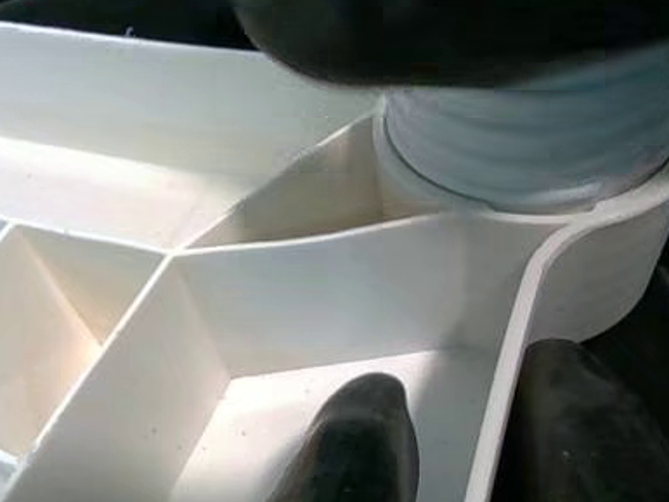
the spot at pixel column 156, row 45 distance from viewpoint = 145 mm
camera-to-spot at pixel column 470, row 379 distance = 122 mm
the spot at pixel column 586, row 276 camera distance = 107 mm
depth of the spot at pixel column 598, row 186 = 100 mm
